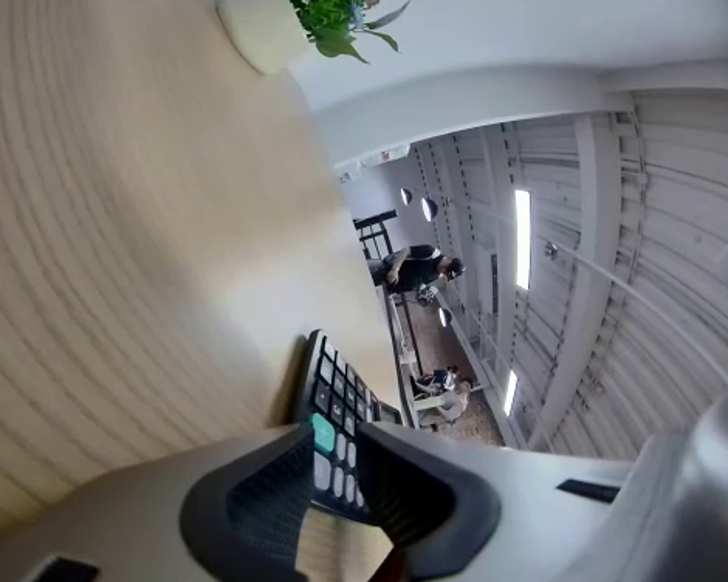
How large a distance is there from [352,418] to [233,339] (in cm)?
10.5

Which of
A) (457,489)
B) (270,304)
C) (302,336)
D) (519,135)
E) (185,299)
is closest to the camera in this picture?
(457,489)

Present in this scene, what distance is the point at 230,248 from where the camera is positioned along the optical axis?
0.360 feet

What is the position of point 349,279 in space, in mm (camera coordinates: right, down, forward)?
(-26, -22, 429)

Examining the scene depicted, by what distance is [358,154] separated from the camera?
113.8cm

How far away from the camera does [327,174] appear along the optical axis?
555mm

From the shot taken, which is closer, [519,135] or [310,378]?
[310,378]

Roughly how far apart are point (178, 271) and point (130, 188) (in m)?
0.036

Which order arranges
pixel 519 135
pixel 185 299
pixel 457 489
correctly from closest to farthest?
1. pixel 457 489
2. pixel 185 299
3. pixel 519 135

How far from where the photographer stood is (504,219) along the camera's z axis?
11.206 feet

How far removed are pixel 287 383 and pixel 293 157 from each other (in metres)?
0.286

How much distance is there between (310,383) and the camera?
0.143 m

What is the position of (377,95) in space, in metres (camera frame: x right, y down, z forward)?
(0.088, -0.939, 0.949)

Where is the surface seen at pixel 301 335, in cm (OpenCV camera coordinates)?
(-4.7, 3.4, 17.1)

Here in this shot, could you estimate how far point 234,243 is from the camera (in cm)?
11.5

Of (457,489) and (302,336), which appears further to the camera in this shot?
(302,336)

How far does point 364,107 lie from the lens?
992mm

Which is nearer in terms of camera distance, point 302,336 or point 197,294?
point 197,294

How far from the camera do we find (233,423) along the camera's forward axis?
0.076 m

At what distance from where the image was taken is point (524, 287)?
2.834 m

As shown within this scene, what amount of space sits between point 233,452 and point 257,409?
0.115ft

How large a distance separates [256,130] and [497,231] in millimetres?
4309

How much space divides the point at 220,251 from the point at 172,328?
0.051 meters
